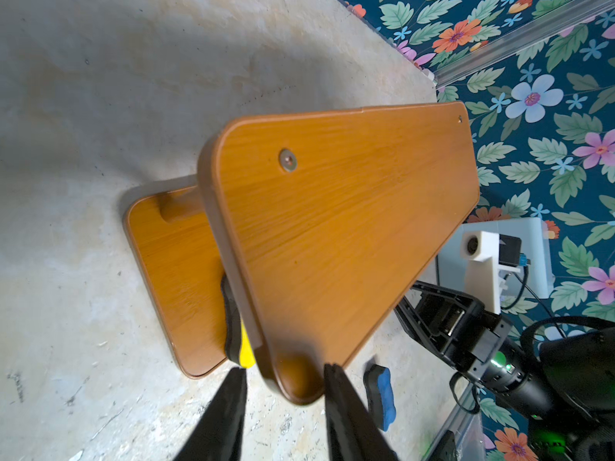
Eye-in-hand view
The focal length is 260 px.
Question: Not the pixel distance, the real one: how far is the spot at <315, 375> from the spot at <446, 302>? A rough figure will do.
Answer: 22 centimetres

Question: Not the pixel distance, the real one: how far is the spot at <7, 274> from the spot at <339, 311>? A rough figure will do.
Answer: 18 centimetres

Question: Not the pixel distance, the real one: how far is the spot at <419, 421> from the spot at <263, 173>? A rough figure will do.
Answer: 55 centimetres

